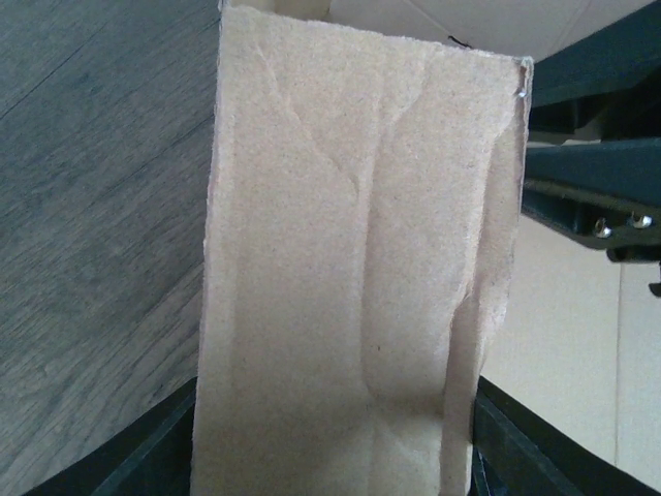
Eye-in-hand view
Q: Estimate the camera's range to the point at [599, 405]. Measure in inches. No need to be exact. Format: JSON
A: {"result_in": 11}
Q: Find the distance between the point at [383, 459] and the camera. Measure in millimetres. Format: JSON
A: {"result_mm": 77}
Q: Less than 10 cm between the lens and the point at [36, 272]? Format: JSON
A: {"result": false}
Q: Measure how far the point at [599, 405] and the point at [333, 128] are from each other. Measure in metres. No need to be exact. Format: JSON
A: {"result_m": 0.30}
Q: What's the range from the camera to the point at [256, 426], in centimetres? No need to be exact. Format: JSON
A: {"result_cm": 7}
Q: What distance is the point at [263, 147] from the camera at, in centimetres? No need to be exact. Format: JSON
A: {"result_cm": 7}
